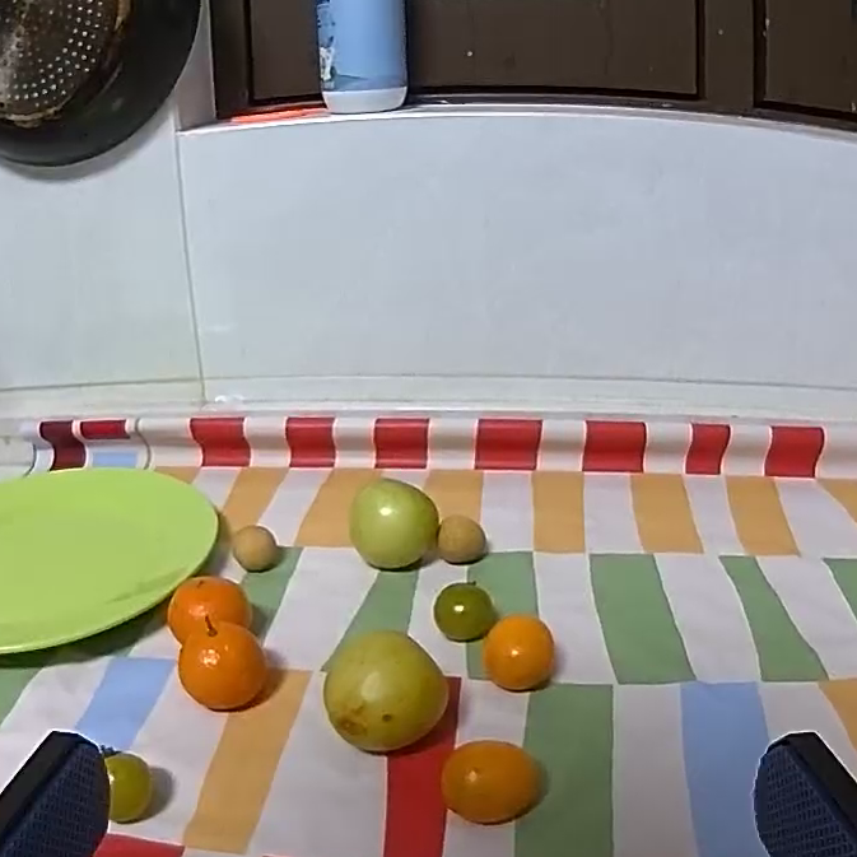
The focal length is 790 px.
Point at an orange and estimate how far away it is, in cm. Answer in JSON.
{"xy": [488, 781], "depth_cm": 26.9}
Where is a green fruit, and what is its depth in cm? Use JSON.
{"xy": [382, 688], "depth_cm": 29.3}
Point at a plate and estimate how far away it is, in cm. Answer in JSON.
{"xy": [36, 562], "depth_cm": 43.8}
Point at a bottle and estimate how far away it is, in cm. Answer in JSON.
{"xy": [361, 4], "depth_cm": 43.2}
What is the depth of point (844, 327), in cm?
49.6
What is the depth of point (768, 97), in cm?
48.2
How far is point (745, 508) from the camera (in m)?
0.485
